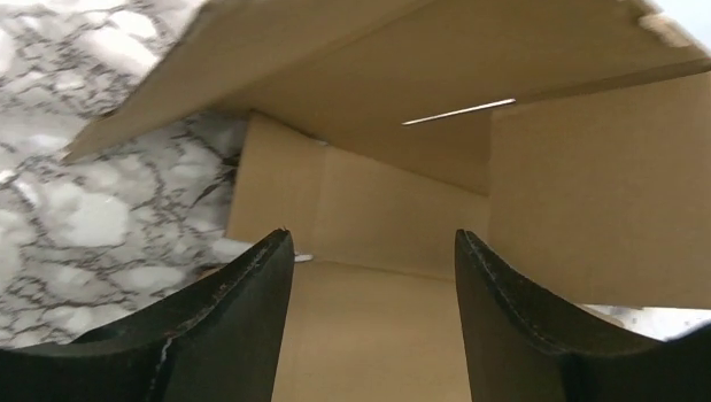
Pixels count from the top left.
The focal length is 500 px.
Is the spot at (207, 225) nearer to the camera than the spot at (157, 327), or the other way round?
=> The spot at (157, 327).
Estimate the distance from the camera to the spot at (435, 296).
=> About 30.1 cm.
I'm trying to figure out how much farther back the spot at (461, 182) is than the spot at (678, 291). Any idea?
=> About 18.6 cm.
